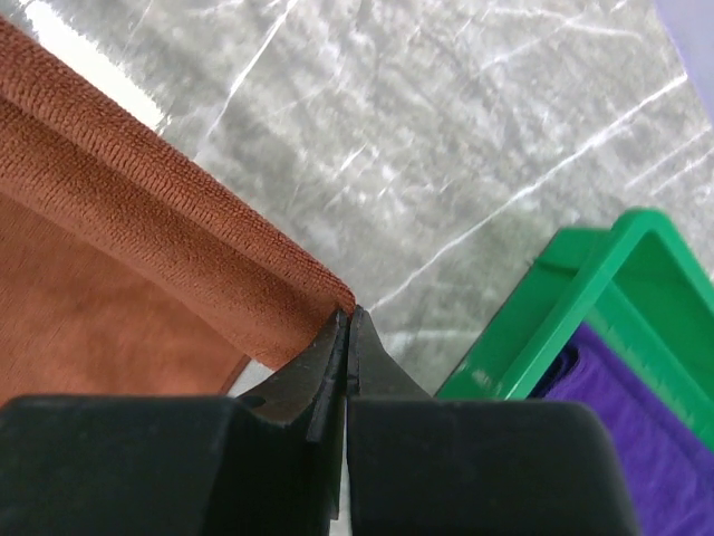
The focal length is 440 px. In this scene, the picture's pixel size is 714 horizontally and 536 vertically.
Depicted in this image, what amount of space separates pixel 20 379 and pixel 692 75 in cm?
43.3

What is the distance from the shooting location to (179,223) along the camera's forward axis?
138mm

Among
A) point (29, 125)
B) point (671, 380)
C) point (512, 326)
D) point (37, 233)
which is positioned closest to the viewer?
point (29, 125)

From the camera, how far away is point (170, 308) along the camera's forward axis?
7.78 inches

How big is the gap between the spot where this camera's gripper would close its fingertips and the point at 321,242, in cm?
8.8

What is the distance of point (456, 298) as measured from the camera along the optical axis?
0.27 m

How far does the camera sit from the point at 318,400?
3.06 inches

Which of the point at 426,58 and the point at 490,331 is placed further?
the point at 490,331

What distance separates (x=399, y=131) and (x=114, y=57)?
136 mm

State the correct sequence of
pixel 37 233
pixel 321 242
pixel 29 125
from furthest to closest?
1. pixel 321 242
2. pixel 37 233
3. pixel 29 125

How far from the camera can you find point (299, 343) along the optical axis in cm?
16.0

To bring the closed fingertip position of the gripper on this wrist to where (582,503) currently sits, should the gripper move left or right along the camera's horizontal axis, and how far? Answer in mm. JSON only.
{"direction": "right", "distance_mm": 20}

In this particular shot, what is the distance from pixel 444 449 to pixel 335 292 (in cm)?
11.3

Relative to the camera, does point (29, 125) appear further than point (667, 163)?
No

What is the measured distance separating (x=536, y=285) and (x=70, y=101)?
0.24 m

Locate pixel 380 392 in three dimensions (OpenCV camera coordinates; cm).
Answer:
(0.3, 2.3, 8.0)

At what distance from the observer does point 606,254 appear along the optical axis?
0.22 metres

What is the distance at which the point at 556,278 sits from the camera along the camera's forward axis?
252 mm

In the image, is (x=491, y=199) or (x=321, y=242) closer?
(x=321, y=242)

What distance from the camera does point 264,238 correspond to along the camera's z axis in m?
0.13

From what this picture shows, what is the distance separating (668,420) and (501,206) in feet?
0.62

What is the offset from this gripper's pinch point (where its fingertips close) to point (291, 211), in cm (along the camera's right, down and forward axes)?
(-3.2, -4.6, 7.3)

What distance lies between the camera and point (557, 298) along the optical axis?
23.8cm

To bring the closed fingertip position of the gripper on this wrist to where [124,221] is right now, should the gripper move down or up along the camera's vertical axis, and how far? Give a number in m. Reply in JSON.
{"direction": "up", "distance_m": 0.032}

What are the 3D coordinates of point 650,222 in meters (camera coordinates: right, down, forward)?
(0.149, -0.022, 0.228)

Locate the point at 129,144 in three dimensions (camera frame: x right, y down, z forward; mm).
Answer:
(-64, -33, 119)

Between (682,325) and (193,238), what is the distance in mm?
313
